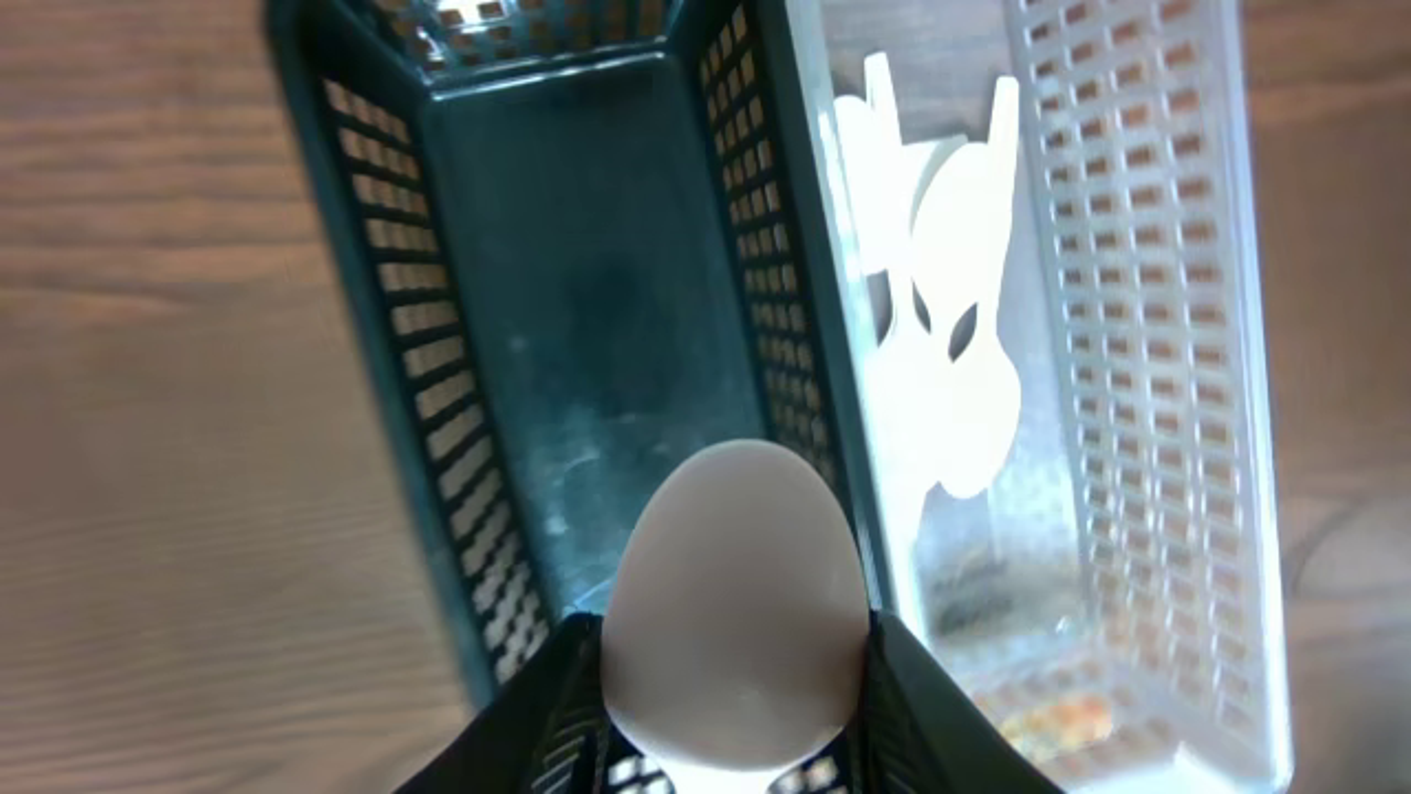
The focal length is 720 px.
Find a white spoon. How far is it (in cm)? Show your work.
Pixel: (737, 607)
Edge pixels: (607, 617), (867, 617)
Size in the image = 867 - 607 = 260 px
Actual size ≈ 3.2 cm
Depth = focal length · actual size / size in the image = 720 · 3.2 / 260 = 8.9 cm
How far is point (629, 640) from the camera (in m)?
0.086
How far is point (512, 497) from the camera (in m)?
0.271
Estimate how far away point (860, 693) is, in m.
0.069
